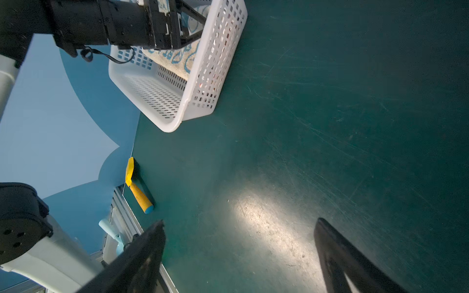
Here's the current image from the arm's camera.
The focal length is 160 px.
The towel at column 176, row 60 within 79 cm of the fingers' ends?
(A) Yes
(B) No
A

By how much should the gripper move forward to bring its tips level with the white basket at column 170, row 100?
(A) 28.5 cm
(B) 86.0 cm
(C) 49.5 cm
A

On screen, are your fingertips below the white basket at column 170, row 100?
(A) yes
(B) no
A

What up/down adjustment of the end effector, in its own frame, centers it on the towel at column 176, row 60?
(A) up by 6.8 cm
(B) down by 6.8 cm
A

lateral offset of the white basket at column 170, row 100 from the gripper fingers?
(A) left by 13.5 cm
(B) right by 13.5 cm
A

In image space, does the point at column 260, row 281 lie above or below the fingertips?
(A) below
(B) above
A

